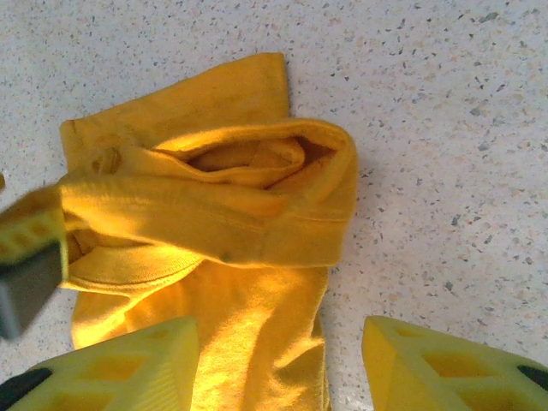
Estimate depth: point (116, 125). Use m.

0.232 m

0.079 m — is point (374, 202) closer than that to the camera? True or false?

false

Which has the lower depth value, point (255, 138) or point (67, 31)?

point (255, 138)

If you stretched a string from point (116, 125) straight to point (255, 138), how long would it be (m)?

0.114 m

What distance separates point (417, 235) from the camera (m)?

0.167 m

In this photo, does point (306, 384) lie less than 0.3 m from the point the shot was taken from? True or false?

true

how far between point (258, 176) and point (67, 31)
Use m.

0.231 m

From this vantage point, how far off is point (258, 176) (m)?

0.179 m

